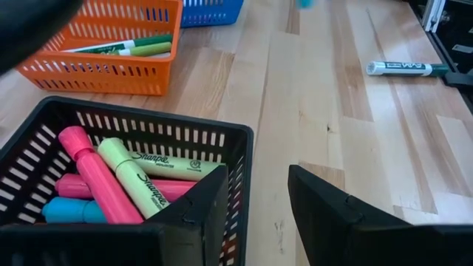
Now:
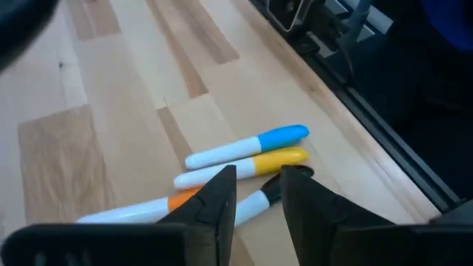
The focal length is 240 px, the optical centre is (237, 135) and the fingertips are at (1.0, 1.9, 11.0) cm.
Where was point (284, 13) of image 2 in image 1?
out of view
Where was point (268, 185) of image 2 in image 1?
out of view
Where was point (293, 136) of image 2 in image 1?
out of view
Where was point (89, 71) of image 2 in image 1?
[347, 144]
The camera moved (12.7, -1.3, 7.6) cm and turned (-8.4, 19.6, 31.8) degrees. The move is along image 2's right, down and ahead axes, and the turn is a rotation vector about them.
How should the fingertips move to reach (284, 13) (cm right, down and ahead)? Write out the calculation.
Same point in image 1: out of view, so can't triangulate
Estimated depth ≈ 22.3 cm
Right of the camera = (x - centre x) × depth / focal length = (284 - 237) × 22.3 / 240 = 4.4 cm
Down from the camera = (y - centre y) × depth / focal length = (13 - 135) × 22.3 / 240 = -11.3 cm
From the fingertips = (right, down, depth) - fingertips = (4.4, -11.3, 22.3) - (1.0, 1.9, 11.0) = (3.4, -13.2, 11.3) cm
If I closed now, would that point be between the fingertips? no
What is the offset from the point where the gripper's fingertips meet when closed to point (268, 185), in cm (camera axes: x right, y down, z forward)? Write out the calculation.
Same point in image 1: out of view, so can't triangulate
Estimated depth ≈ 14.9 cm
Right of the camera = (x - centre x) × depth / focal length = (268 - 237) × 14.9 / 240 = 1.9 cm
Down from the camera = (y - centre y) × depth / focal length = (185 - 135) × 14.9 / 240 = 3.1 cm
From the fingertips = (right, down, depth) - fingertips = (1.9, 3.1, 14.9) - (1.0, 1.9, 11.0) = (0.9, 1.2, 3.9) cm
If I closed now, would that point be between the fingertips? no
